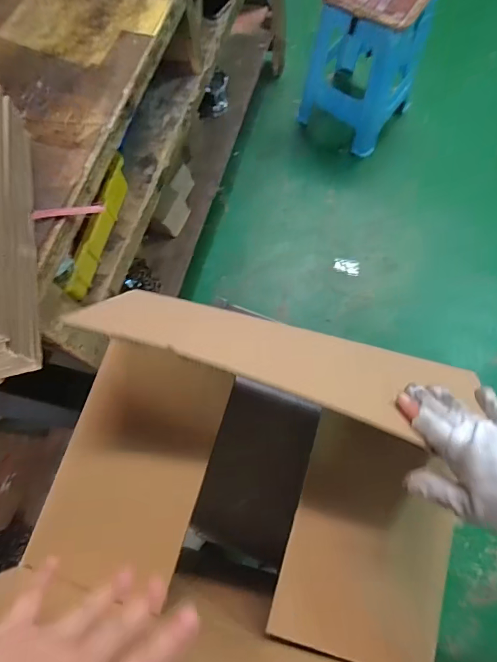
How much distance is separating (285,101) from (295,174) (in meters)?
0.32

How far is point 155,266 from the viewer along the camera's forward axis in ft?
4.11

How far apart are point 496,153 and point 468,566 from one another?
1.50m

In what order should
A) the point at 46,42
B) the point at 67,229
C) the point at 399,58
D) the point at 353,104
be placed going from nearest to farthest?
the point at 67,229 → the point at 46,42 → the point at 399,58 → the point at 353,104

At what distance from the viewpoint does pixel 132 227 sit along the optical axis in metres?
0.88

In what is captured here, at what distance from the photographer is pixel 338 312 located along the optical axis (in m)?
1.37

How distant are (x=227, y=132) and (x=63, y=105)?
0.84m

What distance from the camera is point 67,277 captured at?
756 mm

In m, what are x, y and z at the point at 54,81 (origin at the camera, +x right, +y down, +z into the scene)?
(-0.348, -0.444, 0.737)

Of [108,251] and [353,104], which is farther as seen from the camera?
[353,104]

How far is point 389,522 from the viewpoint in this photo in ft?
1.37

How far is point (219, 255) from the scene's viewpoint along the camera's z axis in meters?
1.42

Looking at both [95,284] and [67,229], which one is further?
[95,284]

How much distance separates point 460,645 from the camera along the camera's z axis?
3.489 feet

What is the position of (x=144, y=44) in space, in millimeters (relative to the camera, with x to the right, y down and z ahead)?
(-193, -527, 767)

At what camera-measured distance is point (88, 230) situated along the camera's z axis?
789 millimetres

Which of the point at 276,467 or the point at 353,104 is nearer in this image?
the point at 276,467

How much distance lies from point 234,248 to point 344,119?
65.2 centimetres

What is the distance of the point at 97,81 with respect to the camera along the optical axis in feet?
2.44

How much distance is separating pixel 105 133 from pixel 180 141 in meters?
0.31

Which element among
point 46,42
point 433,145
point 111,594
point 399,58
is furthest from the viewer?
point 433,145

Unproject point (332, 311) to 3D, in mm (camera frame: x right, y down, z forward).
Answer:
(291, -62, 1362)

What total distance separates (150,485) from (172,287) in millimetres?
950
